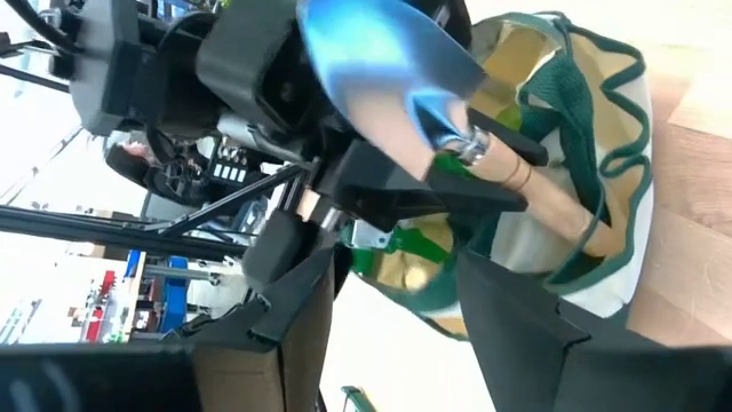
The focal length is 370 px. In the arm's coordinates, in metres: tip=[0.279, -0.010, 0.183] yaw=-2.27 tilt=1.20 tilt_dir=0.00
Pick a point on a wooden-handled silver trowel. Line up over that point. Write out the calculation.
Wooden-handled silver trowel: pixel (389, 69)
Where the gripper would land: (693, 316)
Error right in the image ≈ 0.010 m, after correcting for the viewing angle (in raw pixels, the point is left of the landing spot)
Error up in the image ≈ 0.064 m
Image right, in the arm's axes = (cos(yaw), sin(yaw)) = (cos(-2.27), sin(-2.27)) = (-0.644, -0.765)
Image up, in the arm's axes = (-sin(yaw), cos(yaw)) = (0.765, -0.644)
Move = error right × image right + error up × image up = 0.010 × (-0.644, -0.765) + 0.064 × (0.765, -0.644) = (0.043, -0.049) m
Target = tip + move = (0.279, -0.010) + (0.043, -0.049) = (0.322, -0.059) m
Distance to move = √(0.043² + (-0.049)²) = 0.065 m
Lined up already (within 0.02 m)? 0.065 ≥ 0.02, so no
